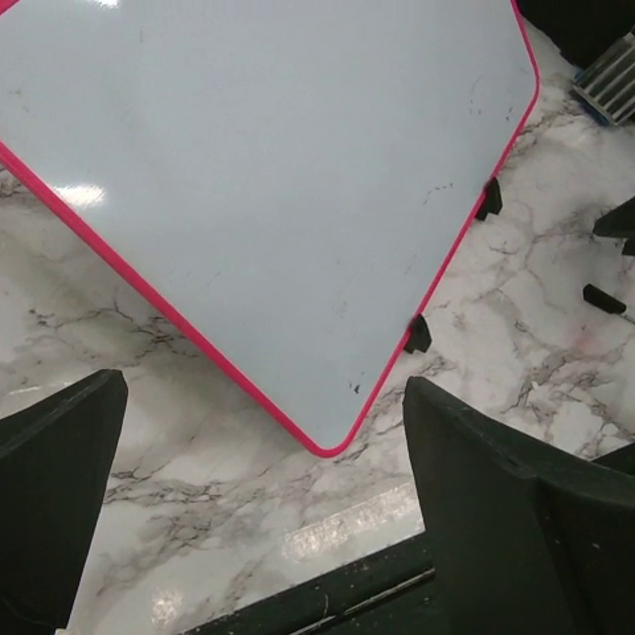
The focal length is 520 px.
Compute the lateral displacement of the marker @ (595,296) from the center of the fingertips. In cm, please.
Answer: For the marker @ (595,296): 29.8 centimeters to the right.
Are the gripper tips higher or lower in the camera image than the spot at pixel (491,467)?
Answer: In the camera image, the gripper tips appear higher than the spot at pixel (491,467).
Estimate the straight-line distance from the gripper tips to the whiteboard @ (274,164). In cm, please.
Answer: approx 18.1 centimeters
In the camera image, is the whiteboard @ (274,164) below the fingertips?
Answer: No.
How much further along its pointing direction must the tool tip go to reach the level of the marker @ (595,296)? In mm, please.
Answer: Roughly 241 millimeters.
